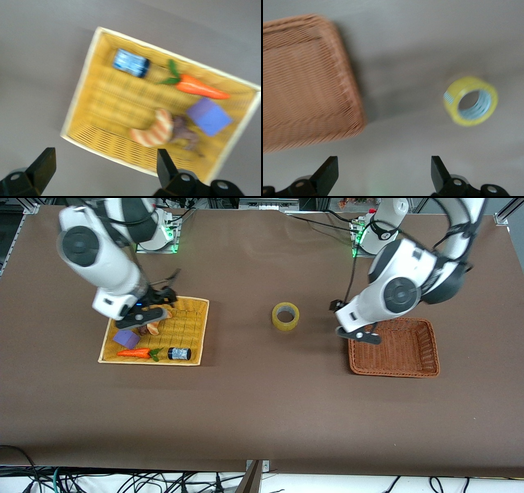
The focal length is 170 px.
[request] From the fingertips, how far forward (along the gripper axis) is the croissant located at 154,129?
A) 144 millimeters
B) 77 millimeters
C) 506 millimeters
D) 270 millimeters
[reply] D)
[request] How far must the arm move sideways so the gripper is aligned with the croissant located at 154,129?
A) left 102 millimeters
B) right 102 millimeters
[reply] B)
